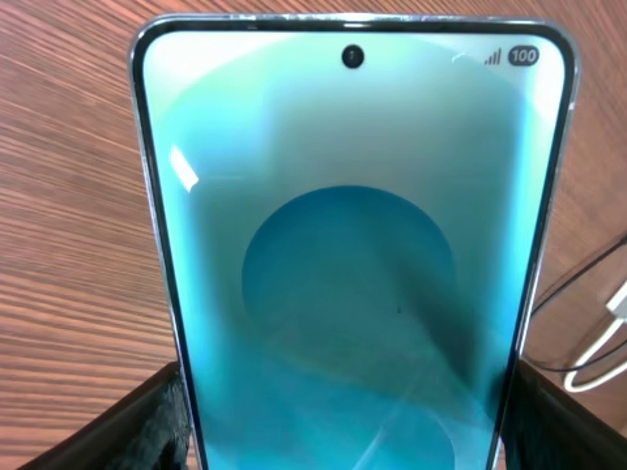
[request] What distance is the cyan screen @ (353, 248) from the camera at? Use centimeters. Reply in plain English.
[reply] The camera depth at the cyan screen @ (353, 248) is 7.7cm.
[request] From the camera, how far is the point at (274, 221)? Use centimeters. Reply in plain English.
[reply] In this image, the depth of the point at (274, 221) is roughly 7.7cm.
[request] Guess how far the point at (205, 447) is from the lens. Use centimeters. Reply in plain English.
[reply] The point at (205, 447) appears at a camera distance of 9.3cm.
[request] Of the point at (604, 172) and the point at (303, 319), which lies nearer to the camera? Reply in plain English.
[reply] Between the point at (604, 172) and the point at (303, 319), the one closer to the camera is the point at (303, 319).
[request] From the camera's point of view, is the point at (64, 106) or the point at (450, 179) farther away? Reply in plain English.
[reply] When the point at (450, 179) and the point at (64, 106) are compared by camera distance, the farther is the point at (64, 106).
